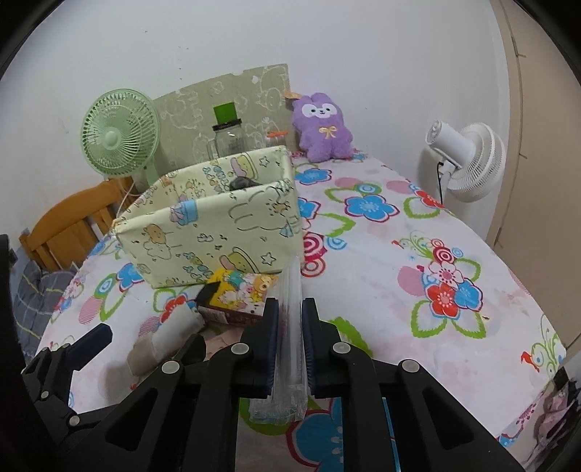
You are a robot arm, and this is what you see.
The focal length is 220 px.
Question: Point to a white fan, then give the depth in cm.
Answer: (x=468, y=159), 47.8 centimeters

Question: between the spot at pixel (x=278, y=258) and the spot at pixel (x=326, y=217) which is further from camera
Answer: spot at pixel (x=326, y=217)

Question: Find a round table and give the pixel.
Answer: (x=418, y=262)

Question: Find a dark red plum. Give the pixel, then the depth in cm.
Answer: no dark red plum in view

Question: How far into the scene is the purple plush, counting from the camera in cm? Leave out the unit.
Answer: 47.8

